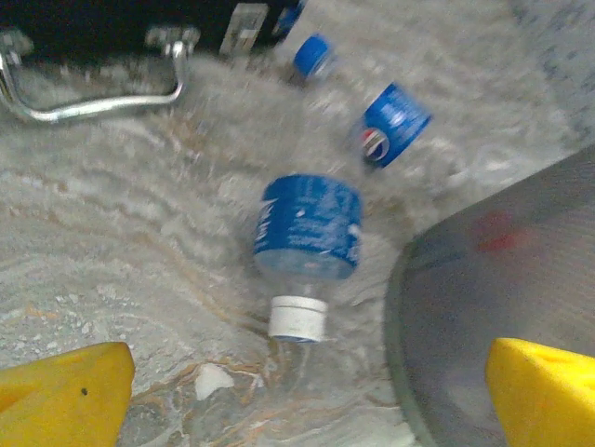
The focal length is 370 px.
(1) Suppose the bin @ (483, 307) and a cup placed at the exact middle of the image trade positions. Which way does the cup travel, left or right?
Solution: right
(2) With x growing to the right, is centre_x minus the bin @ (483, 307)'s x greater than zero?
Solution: no
